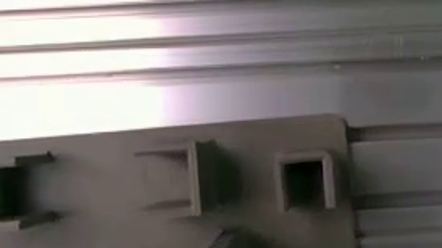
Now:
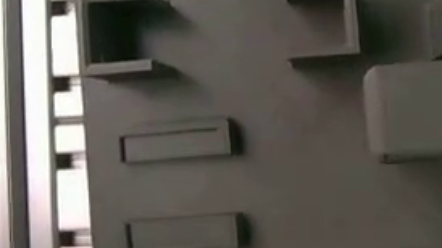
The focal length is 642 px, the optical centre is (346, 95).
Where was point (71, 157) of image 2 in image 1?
out of view
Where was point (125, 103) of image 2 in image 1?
[7, 247]
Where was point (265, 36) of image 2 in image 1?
[134, 183]
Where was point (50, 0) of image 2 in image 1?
out of view
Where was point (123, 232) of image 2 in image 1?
out of view
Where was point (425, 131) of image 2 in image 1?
out of view
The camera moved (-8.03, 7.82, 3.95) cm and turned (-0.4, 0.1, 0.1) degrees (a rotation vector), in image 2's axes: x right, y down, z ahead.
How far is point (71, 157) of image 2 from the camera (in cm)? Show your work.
Same point in image 1: out of view, so can't triangulate
Estimated depth ≈ 33.0 cm
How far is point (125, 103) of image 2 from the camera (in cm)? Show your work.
Same point in image 1: (7, 247)
Lens distortion: small
With the camera's turn undone = (7, 247) rotated by (0.4, -0.1, -0.1) degrees = (6, 243)
Shift in y = 243 - 103 = 140 px
Pixels from centre = 243 - 95 = 148 px
Depth = (focal length × move down - pixels from centre × move ahead) / shift = (642 × 7.82 - 148 × 3.95) / 140 = (5020.44 - 584.6) / 140 = 4435.84 / 140 = 31.7 cm
